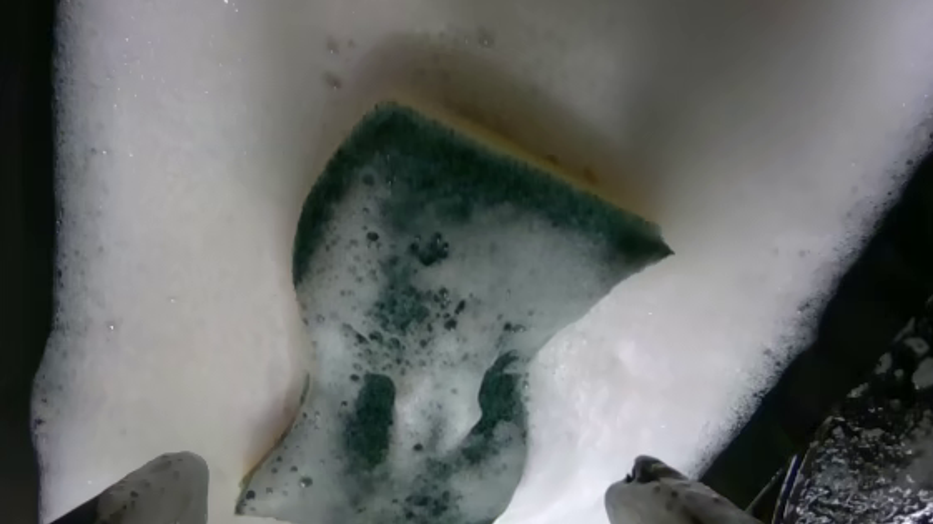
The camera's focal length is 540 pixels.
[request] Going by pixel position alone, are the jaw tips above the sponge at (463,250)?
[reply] No.
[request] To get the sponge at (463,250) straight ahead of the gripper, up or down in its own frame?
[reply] Move up.
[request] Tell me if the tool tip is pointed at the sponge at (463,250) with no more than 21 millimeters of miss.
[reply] No
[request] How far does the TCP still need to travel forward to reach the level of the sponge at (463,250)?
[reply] It's 0.033 meters.
